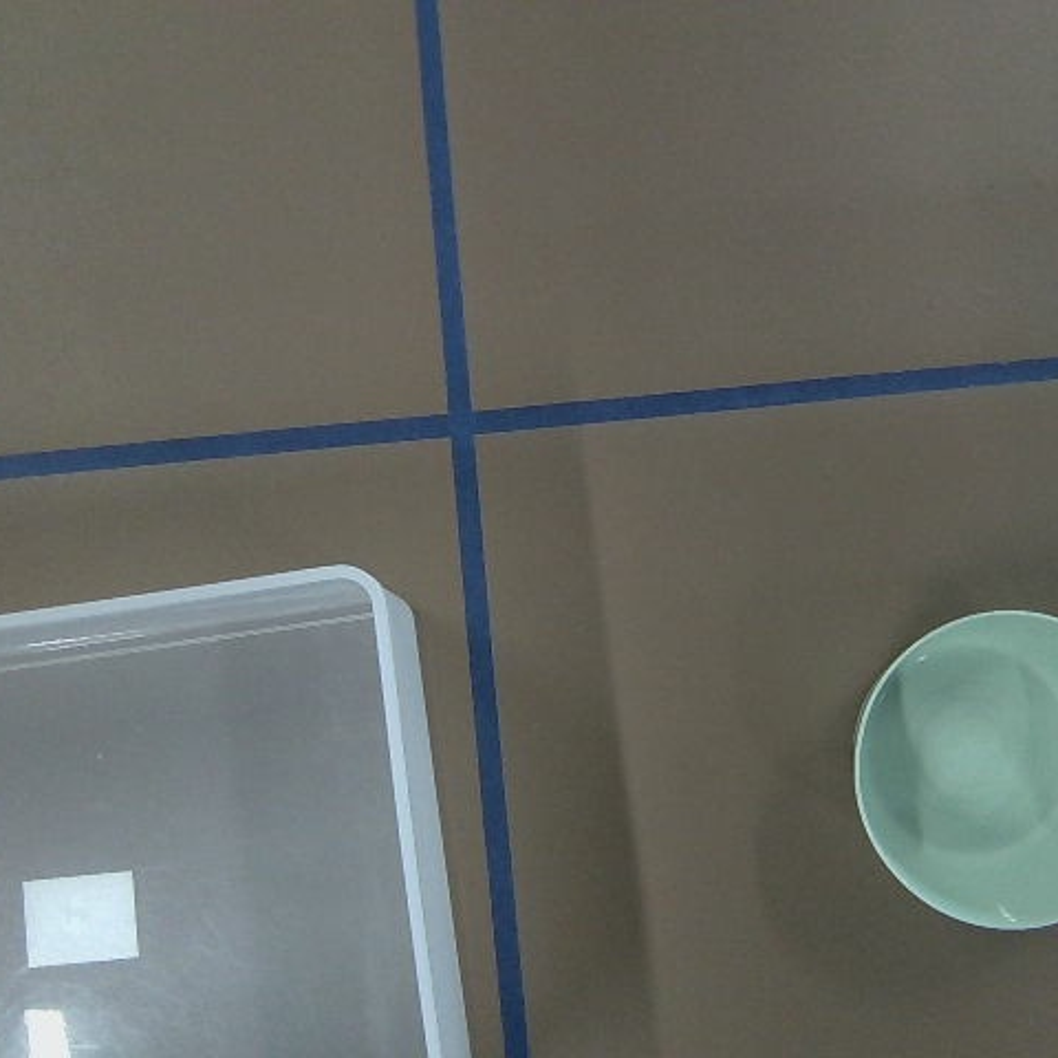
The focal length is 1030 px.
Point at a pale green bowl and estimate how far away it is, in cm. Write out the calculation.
Position in the image: (1010, 737)
Opposite edges: (1011, 611), (1011, 929)
Span in pixels = 929 - 611 = 318 px
Physical span ≈ 12.1 cm
Depth = focal length * physical span / span in pixels = 1030 * 12.1 / 318 = 39.2 cm
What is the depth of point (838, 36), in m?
0.44
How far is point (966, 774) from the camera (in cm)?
42.8
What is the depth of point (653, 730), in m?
0.43
